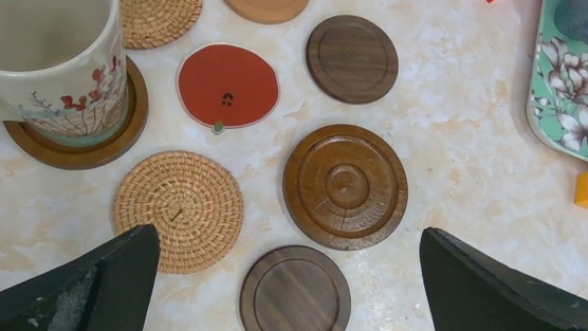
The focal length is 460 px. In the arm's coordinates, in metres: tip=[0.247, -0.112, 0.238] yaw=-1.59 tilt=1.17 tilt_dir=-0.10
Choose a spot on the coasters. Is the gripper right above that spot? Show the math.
Coasters: pixel (345, 184)
Going straight down, the gripper lands at: (229, 285)
Offset right in the image ≈ 0.095 m
Offset up in the image ≈ 0.085 m
Image right, in the arm's axes = (cos(yaw), sin(yaw)) = (cos(-1.59), sin(-1.59)) = (-0.019, -1.000)
Image up, in the arm's axes = (-sin(yaw), cos(yaw)) = (1.000, -0.019)
Move = offset right * image right + offset up * image up = 0.095 * (-0.019, -1.000) + 0.085 * (1.000, -0.019) = (0.083, -0.097) m
New position = tip + move = (0.247, -0.112) + (0.083, -0.097) = (0.330, -0.209) m
Length of the move = sqrt(0.083^2 + (-0.097)^2) = 0.128 m
Lined up (within 0.02 m)? 0.128 >= 0.02, so no
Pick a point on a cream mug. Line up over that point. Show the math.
Cream mug: pixel (19, 21)
Going straight down, the gripper lands at: (229, 285)
Offset right in the image ≈ -0.148 m
Offset up in the image ≈ 0.156 m
Image right, in the arm's axes = (cos(yaw), sin(yaw)) = (cos(-1.59), sin(-1.59)) = (-0.019, -1.000)
Image up, in the arm's axes = (-sin(yaw), cos(yaw)) = (1.000, -0.019)
Move = offset right * image right + offset up * image up = -0.148 * (-0.019, -1.000) + 0.156 * (1.000, -0.019) = (0.159, 0.145) m
New position = tip + move = (0.247, -0.112) + (0.159, 0.145) = (0.406, 0.033) m
Length of the move = sqrt(0.159^2 + 0.145^2) = 0.215 m
Already lined up (within 0.02 m)? 0.215 >= 0.02, so no
